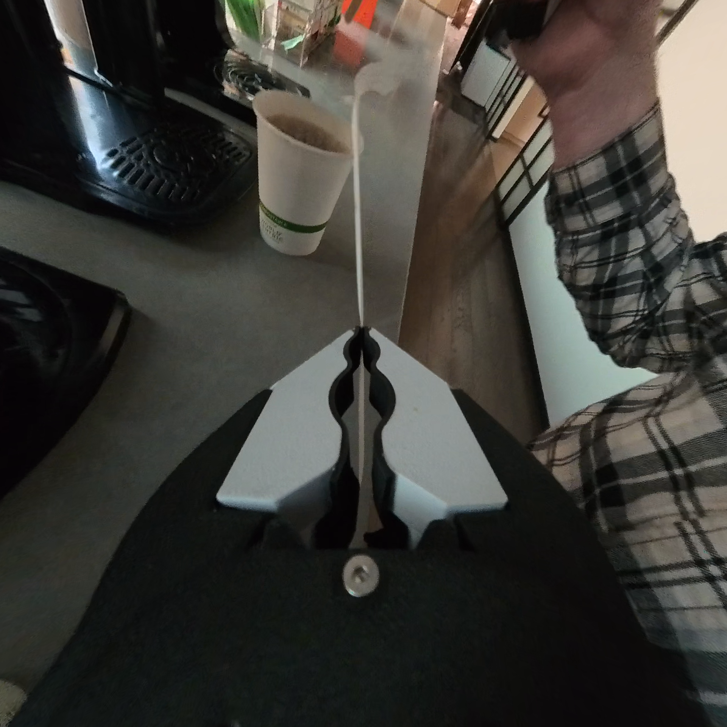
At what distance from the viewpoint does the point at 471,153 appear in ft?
13.531

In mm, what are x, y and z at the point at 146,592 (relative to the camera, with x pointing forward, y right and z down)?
(50, -36, 38)

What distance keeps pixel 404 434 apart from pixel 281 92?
31.1cm

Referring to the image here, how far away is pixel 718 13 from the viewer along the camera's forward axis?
5.729ft

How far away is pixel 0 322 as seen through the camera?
0.574 ft

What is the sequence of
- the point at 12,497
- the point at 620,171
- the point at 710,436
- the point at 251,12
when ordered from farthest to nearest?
1. the point at 251,12
2. the point at 620,171
3. the point at 710,436
4. the point at 12,497

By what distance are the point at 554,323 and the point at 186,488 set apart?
2470 millimetres

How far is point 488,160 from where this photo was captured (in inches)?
167.19

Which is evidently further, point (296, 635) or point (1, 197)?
point (1, 197)

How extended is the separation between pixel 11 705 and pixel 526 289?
2940 mm

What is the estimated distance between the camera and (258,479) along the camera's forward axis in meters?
0.068

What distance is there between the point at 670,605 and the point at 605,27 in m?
0.373

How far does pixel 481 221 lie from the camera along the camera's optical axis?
122.96 inches

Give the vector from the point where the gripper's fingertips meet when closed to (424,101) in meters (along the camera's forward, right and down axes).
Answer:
(0.643, 0.159, -0.666)

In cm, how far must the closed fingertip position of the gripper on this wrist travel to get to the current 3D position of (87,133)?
33.9

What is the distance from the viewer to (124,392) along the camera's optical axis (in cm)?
19.4

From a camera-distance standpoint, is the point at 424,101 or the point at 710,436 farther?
the point at 424,101

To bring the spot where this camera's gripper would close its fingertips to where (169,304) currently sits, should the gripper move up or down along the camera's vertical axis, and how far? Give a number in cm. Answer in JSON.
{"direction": "up", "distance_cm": 3.1}

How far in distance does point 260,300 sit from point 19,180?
0.201m

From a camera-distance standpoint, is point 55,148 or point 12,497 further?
point 55,148

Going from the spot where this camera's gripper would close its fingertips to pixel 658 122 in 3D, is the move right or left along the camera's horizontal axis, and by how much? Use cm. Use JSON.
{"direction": "right", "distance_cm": 24.3}

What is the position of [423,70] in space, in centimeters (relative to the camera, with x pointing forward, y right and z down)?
(97.0, 19.0, -93.3)

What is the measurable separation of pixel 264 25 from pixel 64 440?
0.794 m

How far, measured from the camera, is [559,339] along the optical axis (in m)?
2.025

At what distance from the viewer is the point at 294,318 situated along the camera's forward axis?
274mm

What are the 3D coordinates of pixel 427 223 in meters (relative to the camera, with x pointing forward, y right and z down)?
(2.696, 0.567, -1.240)

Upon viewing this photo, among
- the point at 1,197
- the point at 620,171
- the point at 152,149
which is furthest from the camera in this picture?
the point at 152,149
